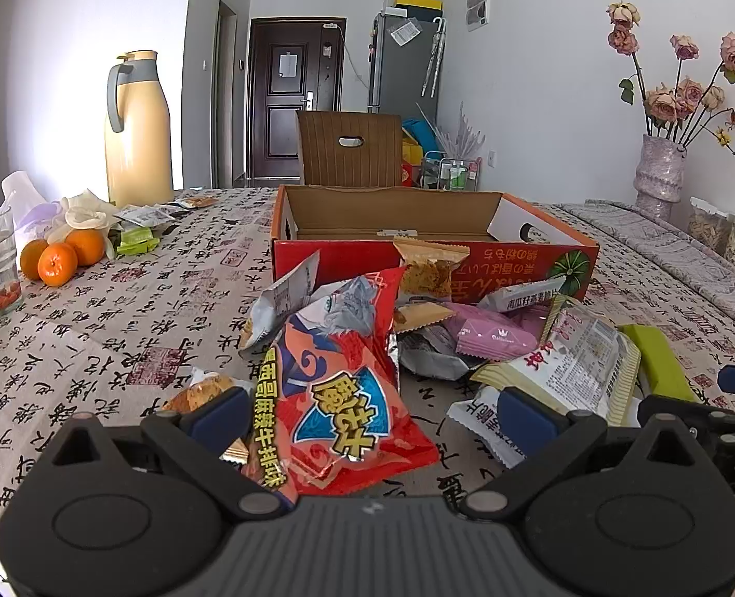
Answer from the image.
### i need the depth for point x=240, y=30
3509 millimetres.

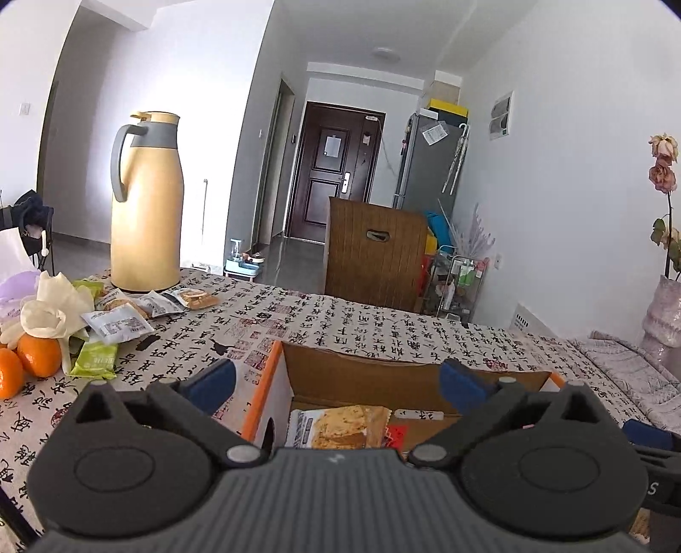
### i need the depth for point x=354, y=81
3968 millimetres.

